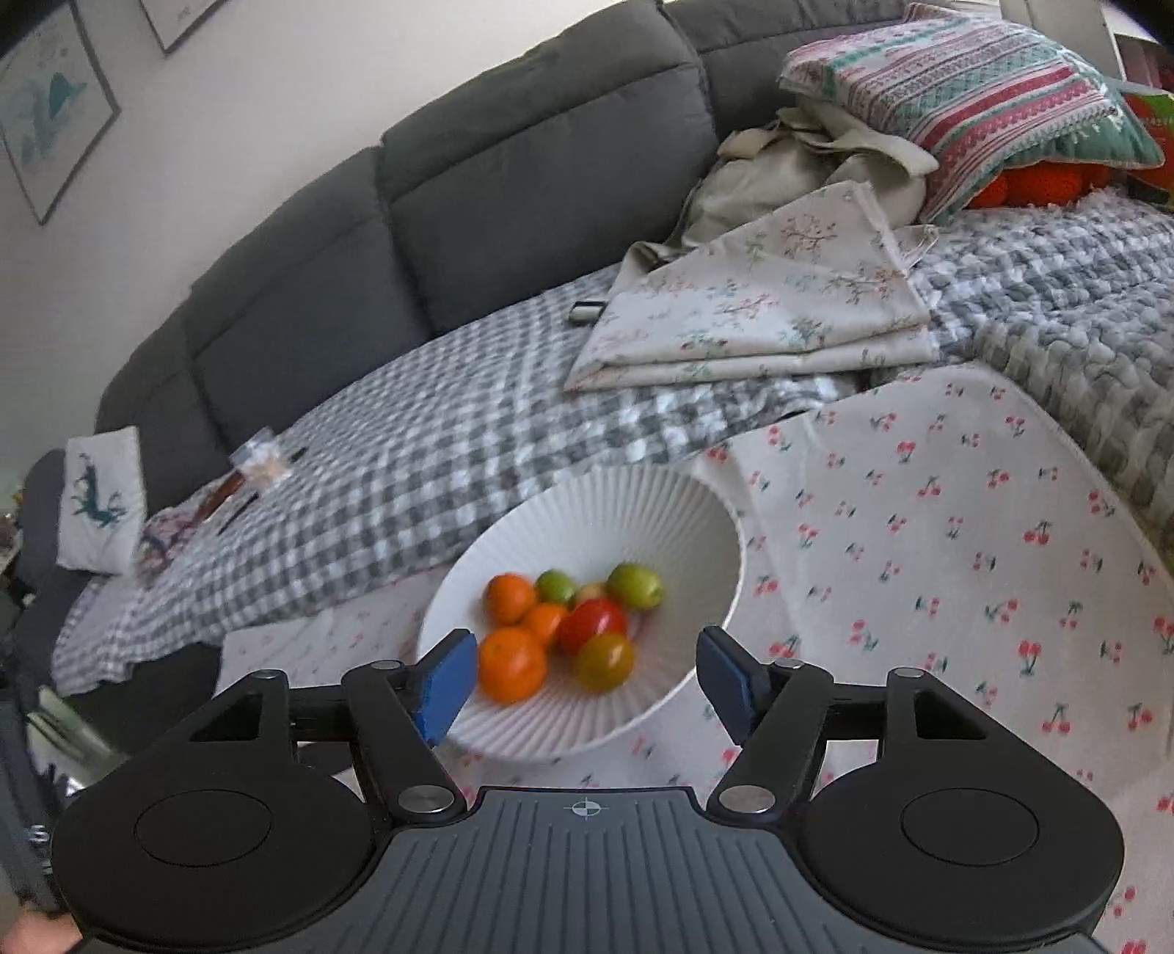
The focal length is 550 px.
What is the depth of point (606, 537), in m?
0.38
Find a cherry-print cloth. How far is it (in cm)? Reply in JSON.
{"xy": [927, 521], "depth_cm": 27.2}
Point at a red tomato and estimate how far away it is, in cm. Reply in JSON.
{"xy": [593, 617], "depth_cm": 30.3}
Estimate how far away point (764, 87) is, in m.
0.64
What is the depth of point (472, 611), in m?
0.37
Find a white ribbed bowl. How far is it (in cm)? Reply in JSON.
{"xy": [658, 518], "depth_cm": 35.5}
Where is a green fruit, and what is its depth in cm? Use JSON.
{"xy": [633, 584], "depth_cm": 31.4}
